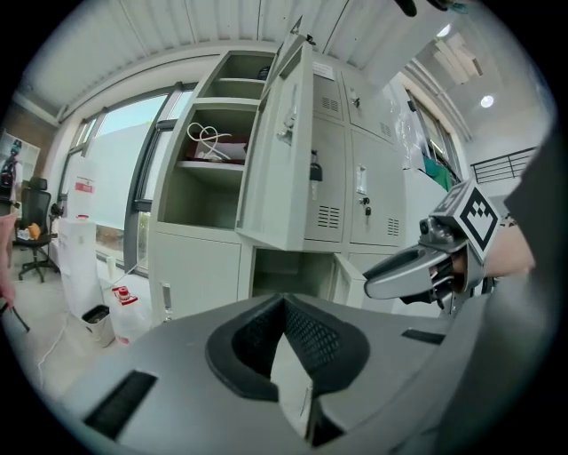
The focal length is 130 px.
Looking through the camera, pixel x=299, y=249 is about 12.3 cm away.
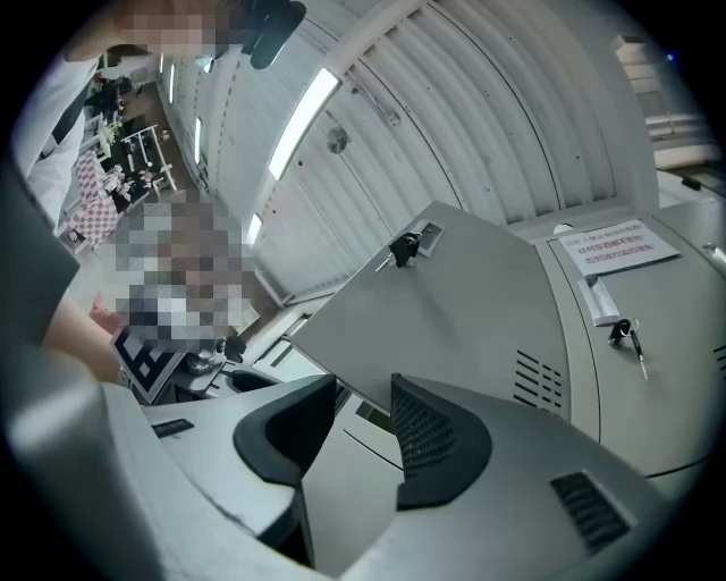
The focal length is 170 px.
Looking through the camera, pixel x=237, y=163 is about 214.3 cm away.
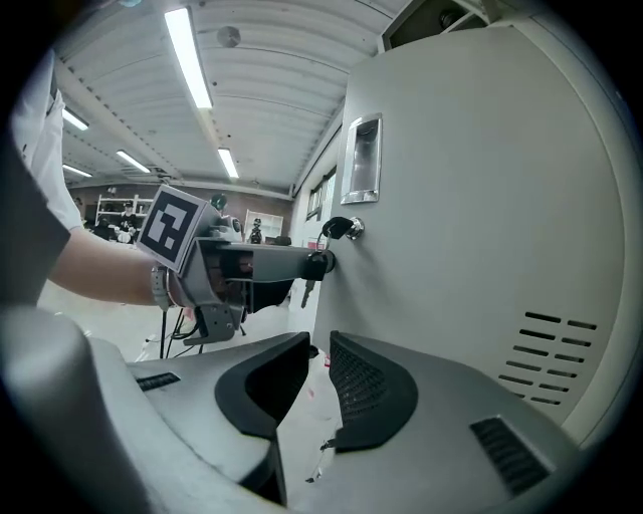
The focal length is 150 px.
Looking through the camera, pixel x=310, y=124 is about 181.0 cm away.
